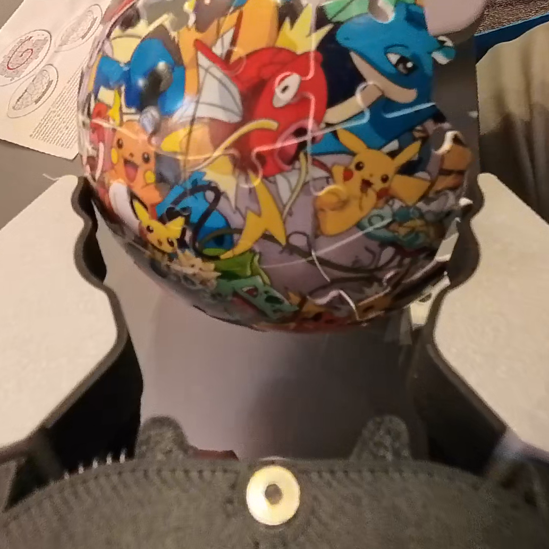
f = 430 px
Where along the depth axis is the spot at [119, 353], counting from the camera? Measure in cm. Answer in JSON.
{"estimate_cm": 7.3}
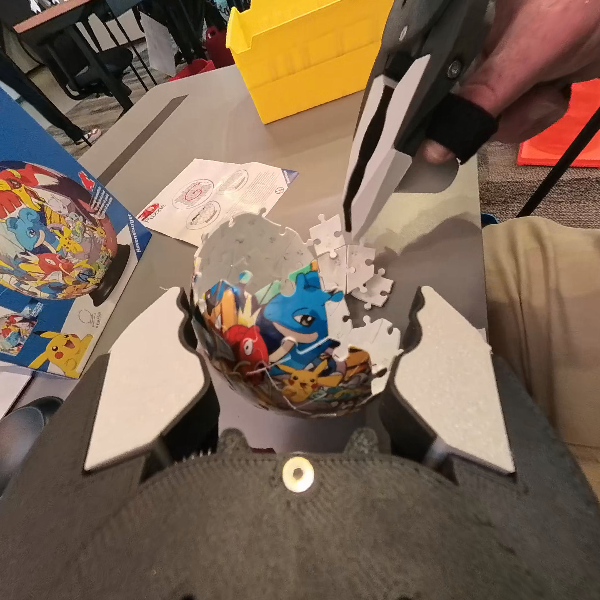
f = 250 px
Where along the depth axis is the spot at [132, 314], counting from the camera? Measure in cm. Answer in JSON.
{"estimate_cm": 27.1}
